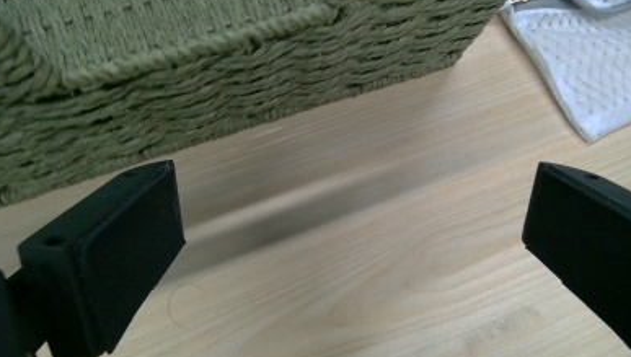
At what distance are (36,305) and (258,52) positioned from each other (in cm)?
9.0

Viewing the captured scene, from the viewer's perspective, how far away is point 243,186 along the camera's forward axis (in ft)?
0.547

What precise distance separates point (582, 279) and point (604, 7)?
0.209 m

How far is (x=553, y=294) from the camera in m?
0.162

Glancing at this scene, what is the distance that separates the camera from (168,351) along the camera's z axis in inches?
5.75

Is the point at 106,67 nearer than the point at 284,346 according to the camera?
Yes

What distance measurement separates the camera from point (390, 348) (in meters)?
0.151

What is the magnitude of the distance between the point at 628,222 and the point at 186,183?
0.156 metres

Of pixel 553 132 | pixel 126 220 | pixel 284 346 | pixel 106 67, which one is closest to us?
pixel 126 220

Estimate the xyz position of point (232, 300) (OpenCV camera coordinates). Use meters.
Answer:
(-0.035, 0.052, 0.153)

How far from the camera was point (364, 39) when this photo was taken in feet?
0.448

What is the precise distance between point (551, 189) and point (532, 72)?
0.486 feet

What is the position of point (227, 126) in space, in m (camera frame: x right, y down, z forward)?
(-0.040, -0.024, 0.163)

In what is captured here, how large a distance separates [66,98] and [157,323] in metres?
0.094

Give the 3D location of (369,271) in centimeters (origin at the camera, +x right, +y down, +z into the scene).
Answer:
(2.4, 4.2, 15.9)

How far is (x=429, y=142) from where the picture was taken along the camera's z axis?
179 mm

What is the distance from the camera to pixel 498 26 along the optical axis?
202mm

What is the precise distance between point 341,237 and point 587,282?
0.101 metres

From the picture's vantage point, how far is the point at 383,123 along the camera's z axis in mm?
180

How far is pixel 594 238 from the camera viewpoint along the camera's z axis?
0.232ft

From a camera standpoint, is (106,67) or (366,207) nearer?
(106,67)

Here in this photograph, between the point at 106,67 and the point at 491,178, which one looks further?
the point at 491,178

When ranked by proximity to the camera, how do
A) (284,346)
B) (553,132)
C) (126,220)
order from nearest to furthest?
(126,220) < (284,346) < (553,132)
